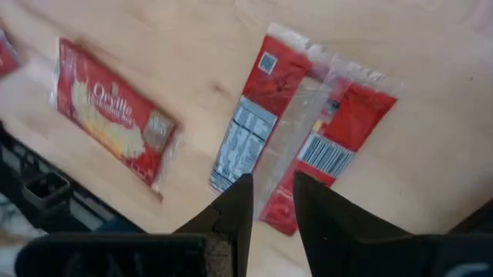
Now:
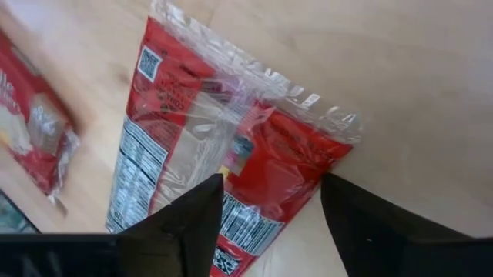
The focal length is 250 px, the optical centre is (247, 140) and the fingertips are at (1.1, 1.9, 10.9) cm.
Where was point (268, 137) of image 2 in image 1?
[349, 99]
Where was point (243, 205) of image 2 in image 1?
[331, 142]
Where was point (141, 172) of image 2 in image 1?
[252, 135]
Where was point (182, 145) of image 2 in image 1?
[289, 110]
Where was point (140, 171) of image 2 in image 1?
[252, 134]
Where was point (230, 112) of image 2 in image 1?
[325, 86]
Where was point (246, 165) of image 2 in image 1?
[334, 116]
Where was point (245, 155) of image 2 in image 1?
[334, 111]
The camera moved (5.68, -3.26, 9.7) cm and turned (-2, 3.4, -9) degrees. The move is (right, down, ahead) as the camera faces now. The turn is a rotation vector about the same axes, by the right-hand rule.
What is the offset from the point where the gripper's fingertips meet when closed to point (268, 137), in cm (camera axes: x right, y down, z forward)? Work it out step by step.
In image 1: (349, 99)
Lens distortion: small
With the camera's turn undone = (349, 99) rotated by (2, -3.4, 9) degrees = (338, 106)
Shift in x = 338 − 268 = 70 px
Pixels from centre = 338 − 247 = 91 px
Depth = (focal length × move right − pixels from centre × move ahead) / shift = (250 × 5.68 − 91 × 9.7) / 70 = (1420 − 882.7) / 70 = 537.3 / 70 = 7.7 cm
Right of the camera = (x − centre x) × depth / focal length = (268 − 247) × 7.7 / 250 = 0.6 cm
Down from the camera = (y − centre y) × depth / focal length = (137 − 140) × 7.7 / 250 = -0.1 cm
Offset = (right, down, depth) − fingertips = (0.6, -0.1, 7.7) − (1.1, 1.9, 10.9) = (-0.5, -2.0, -3.2) cm
Between the fingers? no
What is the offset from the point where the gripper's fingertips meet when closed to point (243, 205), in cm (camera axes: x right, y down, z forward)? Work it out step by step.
In image 1: (331, 142)
Lens distortion: small
With the camera's turn undone = (331, 142) rotated by (2, -3.4, 9) degrees = (314, 145)
Shift in x = 314 − 243 = 71 px
Pixels from centre = 314 − 247 = 67 px
Depth = (focal length × move right − pixels from centre × move ahead) / shift = (250 × 5.68 − 67 × 9.7) / 71 = (1420 − 649.9) / 71 = 770.1 / 71 = 10.8 cm
Right of the camera = (x − centre x) × depth / focal length = (243 − 247) × 10.8 / 250 = -0.2 cm
Down from the camera = (y − centre y) × depth / focal length = (205 − 140) × 10.8 / 250 = 2.8 cm
Offset = (right, down, depth) − fingertips = (-0.2, 2.8, 10.8) − (1.1, 1.9, 10.9) = (-1.3, 0.9, -0.1) cm
Between the fingers? yes
